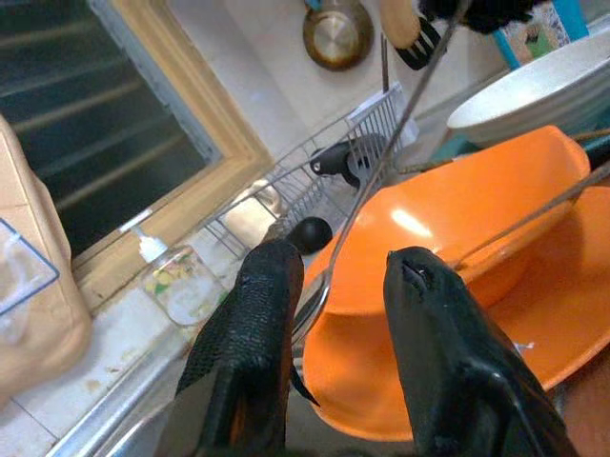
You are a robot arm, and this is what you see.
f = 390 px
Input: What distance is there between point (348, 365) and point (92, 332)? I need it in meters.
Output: In the real scene, point (348, 365) and point (92, 332) are separated by 0.389m, point to point.
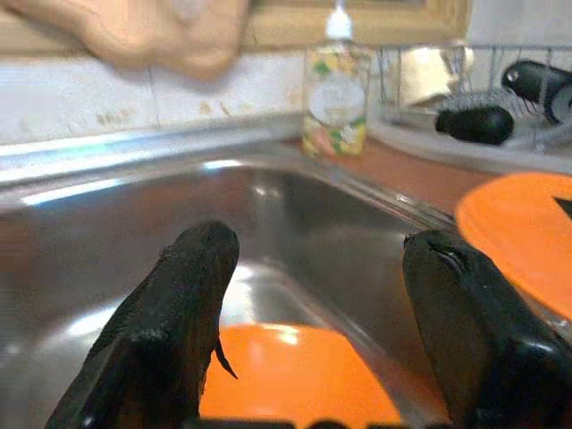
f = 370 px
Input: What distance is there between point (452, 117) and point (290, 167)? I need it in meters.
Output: In the real scene, point (452, 117) and point (290, 167) are separated by 0.191m, point to point.
